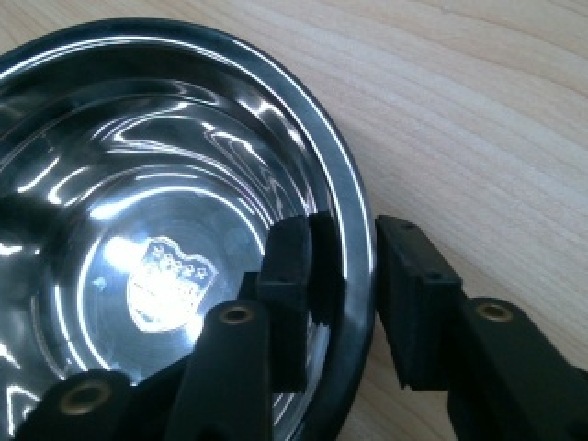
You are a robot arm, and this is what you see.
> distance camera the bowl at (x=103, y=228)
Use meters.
~0.141m
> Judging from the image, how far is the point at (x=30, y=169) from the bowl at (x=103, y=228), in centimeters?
~2.9cm
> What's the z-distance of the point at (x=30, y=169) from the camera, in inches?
~4.9in
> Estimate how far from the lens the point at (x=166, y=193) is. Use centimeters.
~13.9cm
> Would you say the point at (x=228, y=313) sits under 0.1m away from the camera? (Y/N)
Y
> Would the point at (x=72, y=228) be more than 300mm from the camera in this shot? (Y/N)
N
